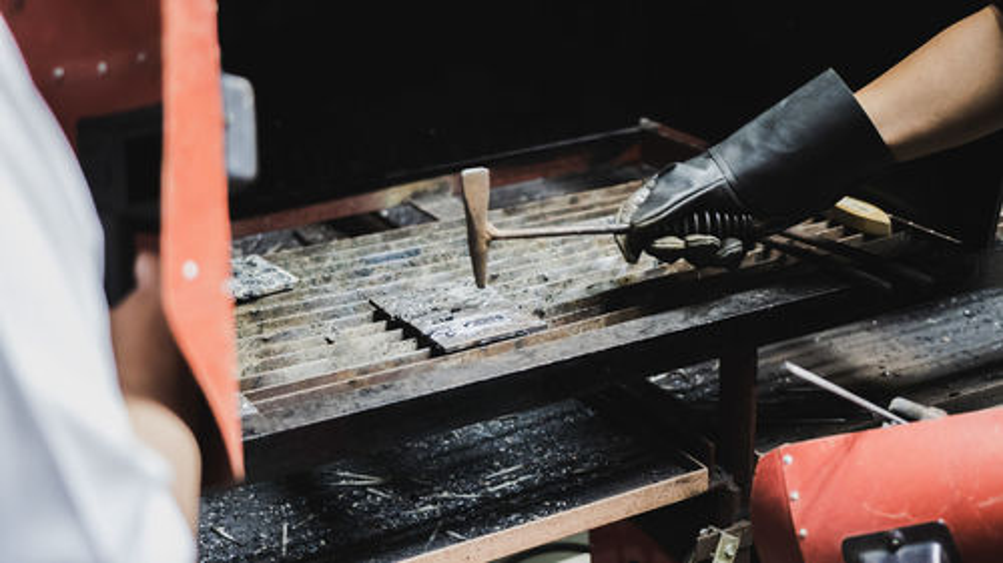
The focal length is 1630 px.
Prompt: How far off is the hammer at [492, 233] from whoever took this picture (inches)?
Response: 63.6 inches

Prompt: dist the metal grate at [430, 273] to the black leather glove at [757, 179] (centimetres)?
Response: 36.3 centimetres

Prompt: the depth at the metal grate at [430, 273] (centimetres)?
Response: 173.1 centimetres

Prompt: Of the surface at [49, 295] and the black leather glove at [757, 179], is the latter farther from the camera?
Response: yep

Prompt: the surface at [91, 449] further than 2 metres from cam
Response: nope

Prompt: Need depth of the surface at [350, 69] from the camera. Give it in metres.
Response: 2.153 metres

